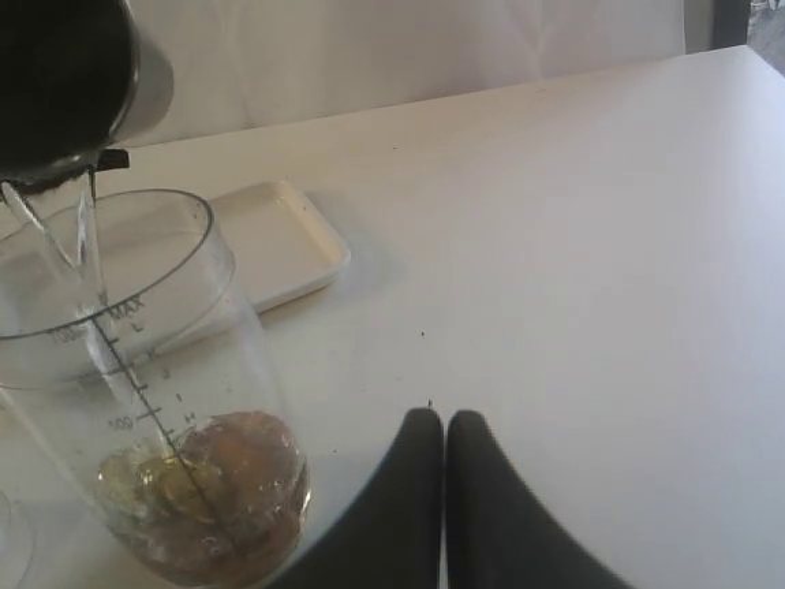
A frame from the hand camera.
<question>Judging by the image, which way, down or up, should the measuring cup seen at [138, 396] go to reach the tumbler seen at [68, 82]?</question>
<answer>up</answer>
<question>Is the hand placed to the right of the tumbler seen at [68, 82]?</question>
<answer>Yes</answer>
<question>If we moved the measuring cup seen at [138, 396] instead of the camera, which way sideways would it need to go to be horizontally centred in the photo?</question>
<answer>right</answer>
